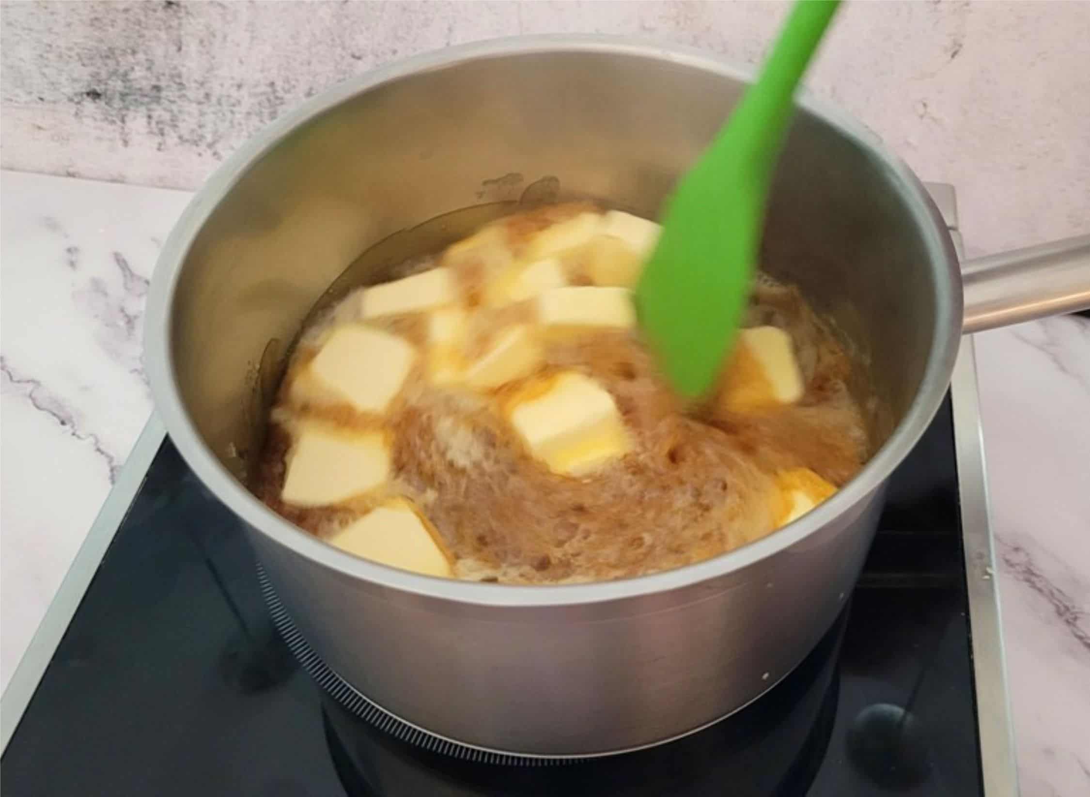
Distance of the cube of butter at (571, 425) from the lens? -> 0.471 meters
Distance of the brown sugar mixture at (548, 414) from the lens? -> 0.475 meters
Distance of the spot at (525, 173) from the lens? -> 0.544 meters
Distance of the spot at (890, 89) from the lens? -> 0.546 meters
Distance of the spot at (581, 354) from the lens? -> 0.506 meters
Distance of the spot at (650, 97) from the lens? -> 0.503 meters
